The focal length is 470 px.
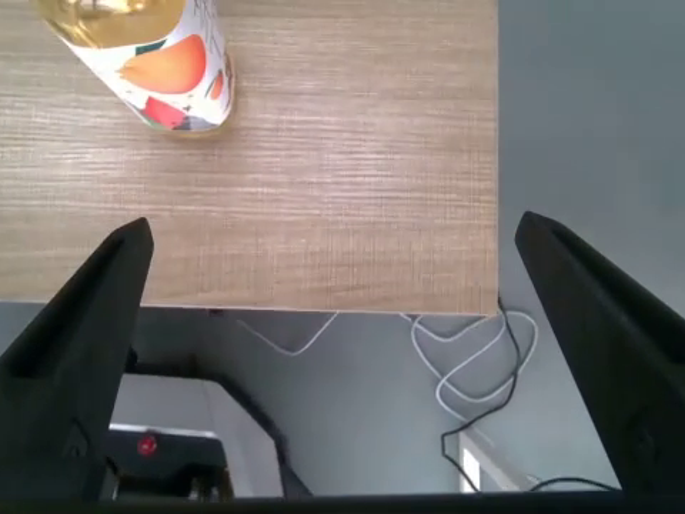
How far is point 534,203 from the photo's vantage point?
1.109 metres

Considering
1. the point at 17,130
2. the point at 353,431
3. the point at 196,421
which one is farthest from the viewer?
the point at 353,431

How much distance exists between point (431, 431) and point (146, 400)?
615 millimetres

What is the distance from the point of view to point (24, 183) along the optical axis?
29.3cm

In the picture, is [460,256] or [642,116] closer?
[460,256]

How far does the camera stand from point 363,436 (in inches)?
40.92

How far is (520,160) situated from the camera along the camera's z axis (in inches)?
43.68

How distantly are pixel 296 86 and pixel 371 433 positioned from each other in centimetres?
89.2

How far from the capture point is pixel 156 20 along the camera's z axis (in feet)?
0.570

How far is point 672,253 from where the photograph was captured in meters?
1.130

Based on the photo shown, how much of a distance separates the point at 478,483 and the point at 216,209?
98.3cm

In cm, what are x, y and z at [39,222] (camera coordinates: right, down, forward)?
(-20.2, -2.3, 29.2)

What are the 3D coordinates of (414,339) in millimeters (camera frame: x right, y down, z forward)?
(156, 182, 1062)

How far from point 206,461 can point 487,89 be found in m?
0.739

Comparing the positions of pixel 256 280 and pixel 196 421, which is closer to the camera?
pixel 256 280

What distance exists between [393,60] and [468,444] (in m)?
0.933

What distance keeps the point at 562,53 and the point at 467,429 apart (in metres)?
0.886

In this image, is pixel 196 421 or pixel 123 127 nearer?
pixel 123 127

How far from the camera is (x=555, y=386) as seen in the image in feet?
3.545

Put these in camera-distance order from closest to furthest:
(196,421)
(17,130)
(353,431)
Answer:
(17,130) → (196,421) → (353,431)

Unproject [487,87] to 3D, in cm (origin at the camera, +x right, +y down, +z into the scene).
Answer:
(9.5, -11.3, 32.2)

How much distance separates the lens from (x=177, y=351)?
101.8cm

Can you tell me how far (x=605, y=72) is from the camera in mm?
1140
